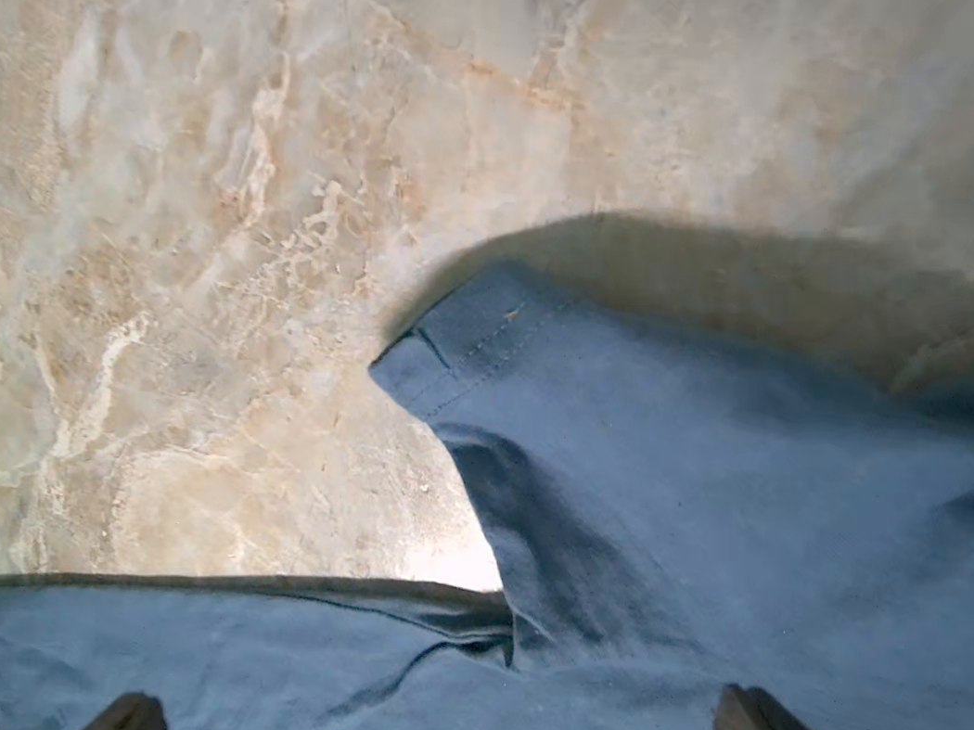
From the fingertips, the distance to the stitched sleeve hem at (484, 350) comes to 0.080 m.
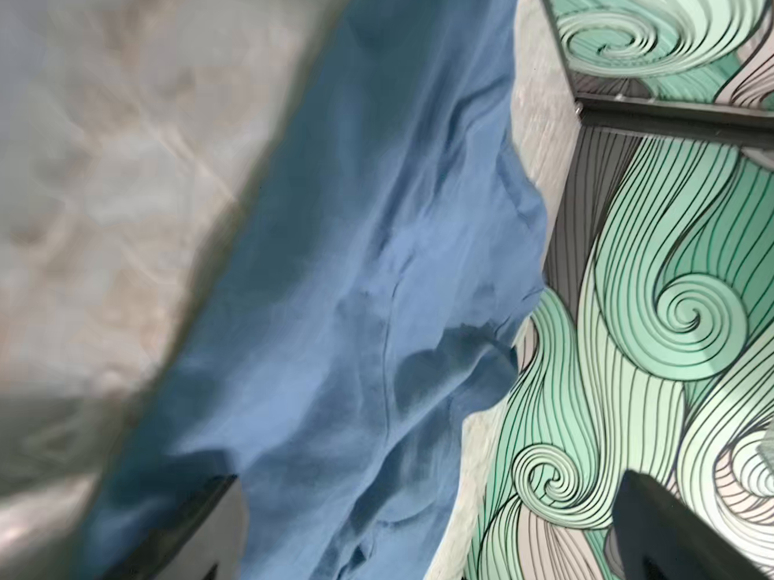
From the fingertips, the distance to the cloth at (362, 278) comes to 0.062 m.
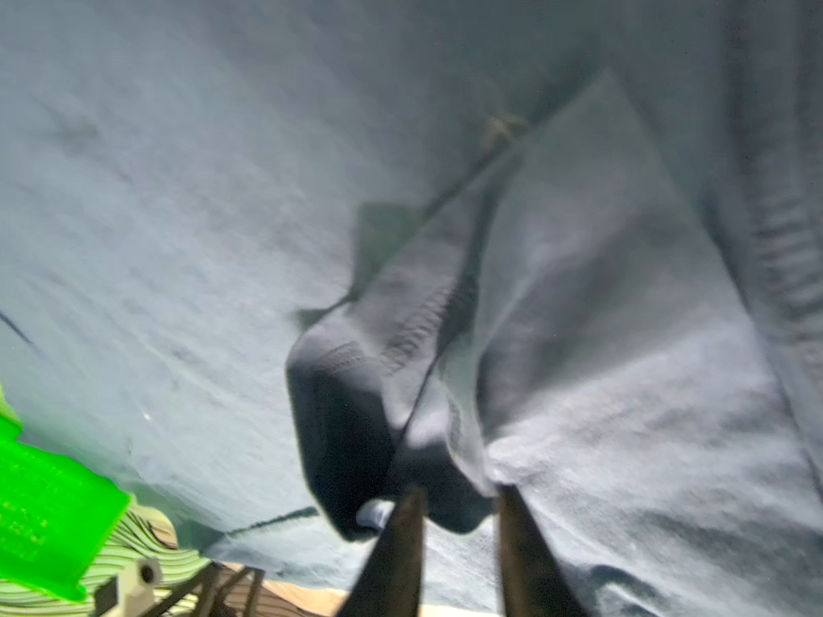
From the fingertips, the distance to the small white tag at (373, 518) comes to 0.067 m.
